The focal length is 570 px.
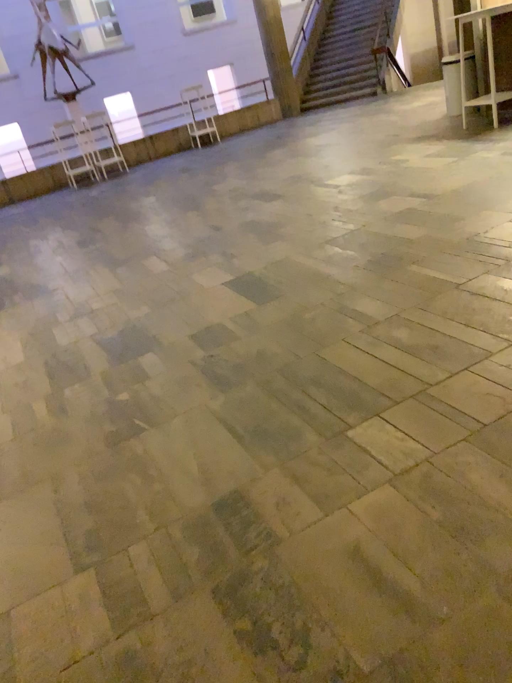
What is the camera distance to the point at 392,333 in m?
2.53

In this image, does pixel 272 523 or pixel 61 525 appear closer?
pixel 272 523

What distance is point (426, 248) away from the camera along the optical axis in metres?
3.34

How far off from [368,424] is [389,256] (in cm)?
163

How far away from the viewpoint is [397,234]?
12.0ft

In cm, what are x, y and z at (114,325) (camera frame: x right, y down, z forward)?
(-85, -5, 345)

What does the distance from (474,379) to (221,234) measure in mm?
3022

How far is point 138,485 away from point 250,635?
0.76 m

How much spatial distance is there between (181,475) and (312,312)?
4.15ft

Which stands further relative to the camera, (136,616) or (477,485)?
(477,485)

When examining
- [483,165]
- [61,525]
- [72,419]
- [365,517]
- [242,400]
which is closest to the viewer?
[365,517]

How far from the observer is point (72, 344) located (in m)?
3.35

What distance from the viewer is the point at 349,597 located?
54.4 inches

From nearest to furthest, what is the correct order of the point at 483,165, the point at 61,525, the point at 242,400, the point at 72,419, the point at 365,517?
1. the point at 365,517
2. the point at 61,525
3. the point at 242,400
4. the point at 72,419
5. the point at 483,165

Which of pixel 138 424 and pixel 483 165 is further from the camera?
pixel 483 165

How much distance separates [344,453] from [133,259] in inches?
129

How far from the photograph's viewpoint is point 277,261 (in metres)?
3.77

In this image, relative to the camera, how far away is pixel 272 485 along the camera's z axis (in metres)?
1.82

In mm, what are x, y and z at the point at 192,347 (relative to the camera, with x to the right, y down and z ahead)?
(-321, 65, 2898)

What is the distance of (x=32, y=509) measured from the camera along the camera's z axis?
2.01 m

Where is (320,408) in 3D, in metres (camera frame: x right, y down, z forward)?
(0.25, 0.28, 2.14)

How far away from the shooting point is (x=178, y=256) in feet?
14.6

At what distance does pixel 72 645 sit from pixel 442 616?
93cm
